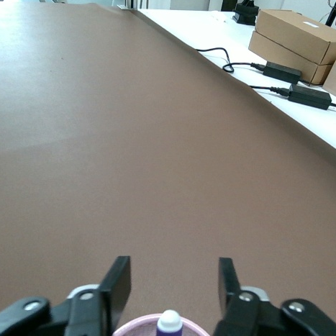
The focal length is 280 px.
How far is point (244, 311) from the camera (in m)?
0.104
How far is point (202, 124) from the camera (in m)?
0.558
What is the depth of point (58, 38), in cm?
76.0
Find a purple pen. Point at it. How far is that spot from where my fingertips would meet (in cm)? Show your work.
Where the fingertips would meet: pixel (173, 272), depth ≈ 16.4 cm
Purple pen: pixel (170, 323), depth ≈ 16.2 cm
Ahead = object depth - fingertip depth = 16.2 - 16.4 = -0.2 cm
Right of the fingertips ≈ -0.2 cm
Down from the fingertips ≈ 3.0 cm
Distance = √(ahead² + right² + down²) = √((-0.2)² + (-0.2)² + 3.0²) = 3.0 cm
